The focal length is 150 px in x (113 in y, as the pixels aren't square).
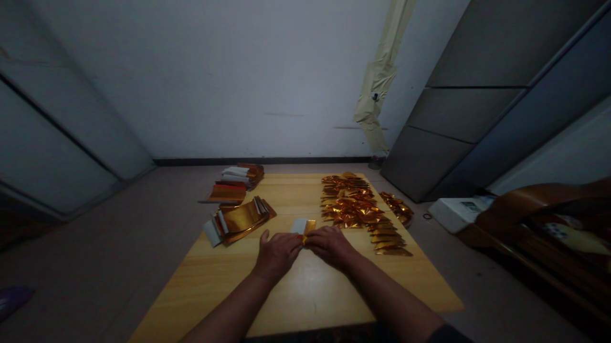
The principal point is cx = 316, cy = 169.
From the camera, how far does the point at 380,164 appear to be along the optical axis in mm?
1808

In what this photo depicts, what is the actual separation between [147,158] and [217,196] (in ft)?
5.45

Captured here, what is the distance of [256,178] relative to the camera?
63.1 cm

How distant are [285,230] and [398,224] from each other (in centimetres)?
35.2

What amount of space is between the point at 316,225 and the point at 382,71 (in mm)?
1659

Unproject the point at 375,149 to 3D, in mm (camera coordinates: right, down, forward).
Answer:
(737, -337, 1887)

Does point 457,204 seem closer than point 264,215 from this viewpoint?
No

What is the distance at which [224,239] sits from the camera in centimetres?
39.0

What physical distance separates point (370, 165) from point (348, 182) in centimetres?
132.0

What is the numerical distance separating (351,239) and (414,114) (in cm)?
132.0

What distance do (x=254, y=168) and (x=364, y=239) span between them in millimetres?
528

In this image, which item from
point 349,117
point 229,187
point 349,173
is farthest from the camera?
point 349,117

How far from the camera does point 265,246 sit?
0.35 m

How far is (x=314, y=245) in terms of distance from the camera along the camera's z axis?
0.38m

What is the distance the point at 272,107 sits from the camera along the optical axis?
1390 millimetres

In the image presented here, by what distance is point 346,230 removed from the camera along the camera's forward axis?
458 millimetres

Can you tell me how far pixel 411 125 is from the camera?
1.20m

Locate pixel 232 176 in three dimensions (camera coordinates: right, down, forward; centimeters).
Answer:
(-31.9, 3.5, 56.6)

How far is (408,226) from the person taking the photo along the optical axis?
103.9 cm

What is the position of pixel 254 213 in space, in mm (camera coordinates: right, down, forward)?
(-196, 183, 467)

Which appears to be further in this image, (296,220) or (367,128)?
(367,128)

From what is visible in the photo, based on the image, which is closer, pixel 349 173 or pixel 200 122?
pixel 349 173

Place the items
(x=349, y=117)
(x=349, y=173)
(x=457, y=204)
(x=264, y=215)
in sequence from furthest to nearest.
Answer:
(x=349, y=117)
(x=457, y=204)
(x=349, y=173)
(x=264, y=215)
